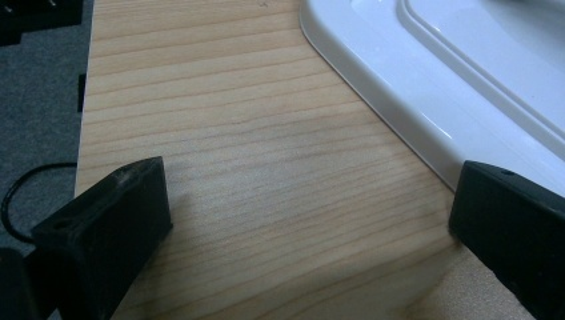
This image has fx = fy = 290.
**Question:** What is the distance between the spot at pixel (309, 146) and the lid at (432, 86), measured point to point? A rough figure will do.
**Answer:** Roughly 5 centimeters

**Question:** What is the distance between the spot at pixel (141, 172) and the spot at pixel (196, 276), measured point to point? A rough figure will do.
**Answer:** Roughly 4 centimeters

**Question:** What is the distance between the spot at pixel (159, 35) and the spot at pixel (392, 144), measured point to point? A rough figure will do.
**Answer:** Roughly 12 centimeters

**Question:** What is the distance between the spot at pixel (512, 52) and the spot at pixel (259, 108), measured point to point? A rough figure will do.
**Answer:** Roughly 11 centimeters

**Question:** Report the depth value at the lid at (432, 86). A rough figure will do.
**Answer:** Roughly 11 centimeters

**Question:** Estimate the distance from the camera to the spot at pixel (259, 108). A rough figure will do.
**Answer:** Roughly 12 centimeters

